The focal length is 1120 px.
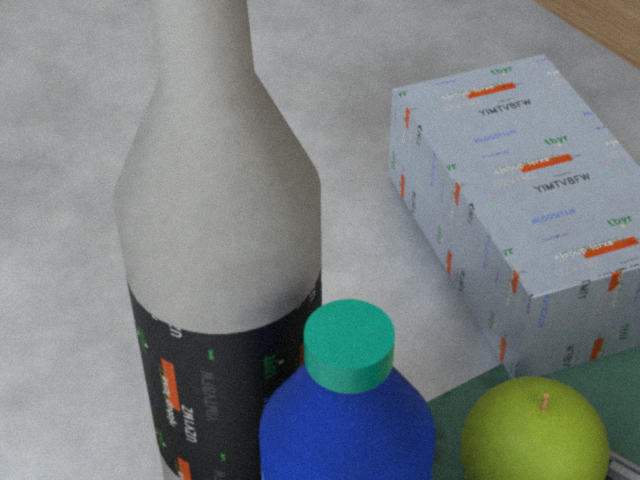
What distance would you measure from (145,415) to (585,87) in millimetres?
378

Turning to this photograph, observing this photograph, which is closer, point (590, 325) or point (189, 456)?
point (189, 456)

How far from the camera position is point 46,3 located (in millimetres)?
827

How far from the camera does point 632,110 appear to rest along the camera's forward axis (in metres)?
0.737

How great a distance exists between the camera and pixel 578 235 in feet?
1.838

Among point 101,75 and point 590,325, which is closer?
point 590,325

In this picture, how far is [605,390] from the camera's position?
0.576 meters

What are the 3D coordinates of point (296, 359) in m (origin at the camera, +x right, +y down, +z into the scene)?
(-0.009, 0.047, 0.439)

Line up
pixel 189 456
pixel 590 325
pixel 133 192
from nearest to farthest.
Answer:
pixel 133 192 → pixel 189 456 → pixel 590 325

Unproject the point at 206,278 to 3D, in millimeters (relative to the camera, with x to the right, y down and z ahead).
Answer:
(-39, 13, 388)

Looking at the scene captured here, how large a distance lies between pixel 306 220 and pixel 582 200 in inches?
9.03

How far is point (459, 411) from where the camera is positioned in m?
0.567

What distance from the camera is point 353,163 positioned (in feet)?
2.300

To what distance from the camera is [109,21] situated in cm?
81.1

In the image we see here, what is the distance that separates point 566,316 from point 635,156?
0.193 meters

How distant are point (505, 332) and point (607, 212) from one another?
0.080 metres

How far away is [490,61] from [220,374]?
42.0 centimetres

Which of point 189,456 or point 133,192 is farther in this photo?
point 189,456

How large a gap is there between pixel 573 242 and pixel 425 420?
0.189 metres

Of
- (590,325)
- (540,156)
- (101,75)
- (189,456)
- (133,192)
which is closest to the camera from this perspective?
(133,192)

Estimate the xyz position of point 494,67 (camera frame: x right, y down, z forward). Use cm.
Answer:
(10.2, -10.1, 65.8)

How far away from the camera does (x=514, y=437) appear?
0.487 m

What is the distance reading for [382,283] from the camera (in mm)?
630
